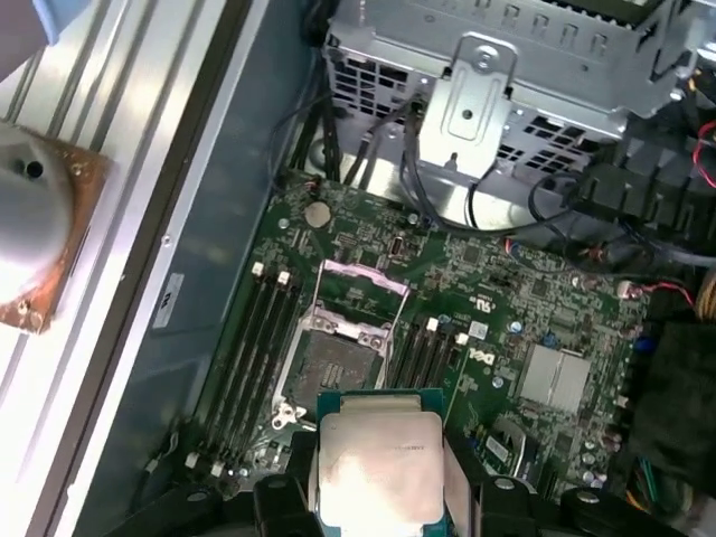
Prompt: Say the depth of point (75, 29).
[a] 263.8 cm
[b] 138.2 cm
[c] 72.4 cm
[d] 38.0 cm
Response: d

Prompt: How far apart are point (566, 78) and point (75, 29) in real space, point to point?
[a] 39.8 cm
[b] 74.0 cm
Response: a

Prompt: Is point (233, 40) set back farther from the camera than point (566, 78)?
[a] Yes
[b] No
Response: b

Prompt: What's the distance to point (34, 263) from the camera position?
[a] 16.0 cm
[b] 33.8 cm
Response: b

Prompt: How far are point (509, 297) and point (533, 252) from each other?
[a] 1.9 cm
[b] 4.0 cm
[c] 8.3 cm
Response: b

